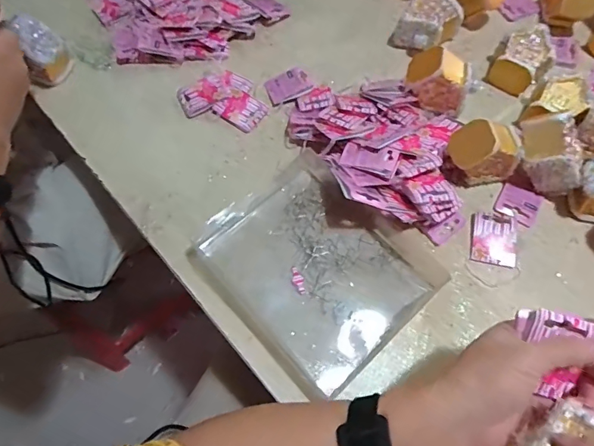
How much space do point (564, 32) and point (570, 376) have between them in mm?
515

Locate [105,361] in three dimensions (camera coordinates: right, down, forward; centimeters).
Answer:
(-47.1, 34.0, 106.5)

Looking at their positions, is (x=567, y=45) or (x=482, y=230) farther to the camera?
(x=567, y=45)

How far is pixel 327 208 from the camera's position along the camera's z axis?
500 millimetres

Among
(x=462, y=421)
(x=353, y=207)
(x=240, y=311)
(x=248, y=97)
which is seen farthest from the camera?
(x=248, y=97)

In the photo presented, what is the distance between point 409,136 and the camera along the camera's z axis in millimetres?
493

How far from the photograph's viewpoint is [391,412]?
0.977ft

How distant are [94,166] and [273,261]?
25.8 centimetres

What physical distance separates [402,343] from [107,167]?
1.316 ft

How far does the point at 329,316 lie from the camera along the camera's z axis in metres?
0.443

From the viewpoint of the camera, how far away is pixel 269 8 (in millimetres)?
620

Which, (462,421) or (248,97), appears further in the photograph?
(248,97)

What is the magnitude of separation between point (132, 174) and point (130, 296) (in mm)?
594

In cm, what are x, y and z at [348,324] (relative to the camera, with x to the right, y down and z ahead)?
(5.3, 10.3, 43.8)

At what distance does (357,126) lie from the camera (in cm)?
49.4

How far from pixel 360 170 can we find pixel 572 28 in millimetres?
410

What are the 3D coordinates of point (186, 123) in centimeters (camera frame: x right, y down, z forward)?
(-14.1, -12.6, 54.9)

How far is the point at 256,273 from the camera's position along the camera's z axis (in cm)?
46.2

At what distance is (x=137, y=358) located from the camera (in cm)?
111.7

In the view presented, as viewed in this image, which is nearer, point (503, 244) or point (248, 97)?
point (503, 244)

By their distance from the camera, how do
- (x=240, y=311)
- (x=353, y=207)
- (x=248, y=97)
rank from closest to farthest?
1. (x=240, y=311)
2. (x=353, y=207)
3. (x=248, y=97)

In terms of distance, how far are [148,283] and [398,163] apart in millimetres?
778

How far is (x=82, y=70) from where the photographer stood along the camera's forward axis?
58.9 cm
